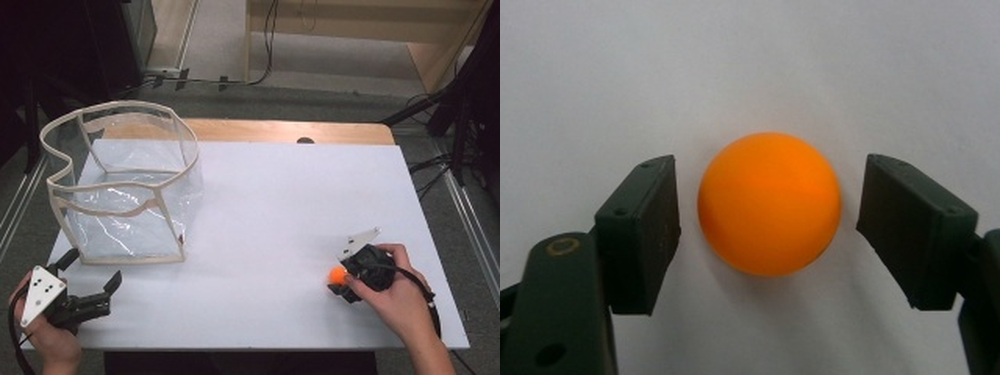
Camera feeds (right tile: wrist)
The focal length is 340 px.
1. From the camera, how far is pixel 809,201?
Around 86 mm.
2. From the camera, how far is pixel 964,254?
Around 71 mm.
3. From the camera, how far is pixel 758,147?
Around 90 mm.
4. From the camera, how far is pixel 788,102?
Around 119 mm.
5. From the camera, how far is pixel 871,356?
Around 115 mm.
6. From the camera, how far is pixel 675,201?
Around 97 mm.
